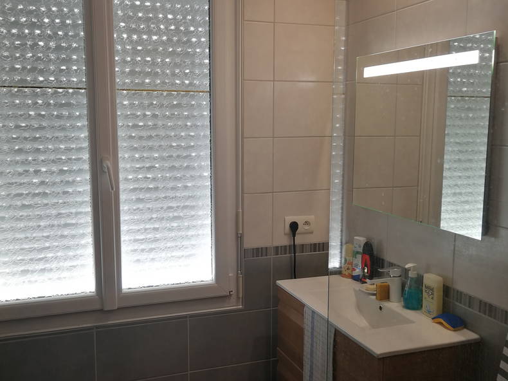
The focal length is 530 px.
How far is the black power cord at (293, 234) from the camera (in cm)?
247.0
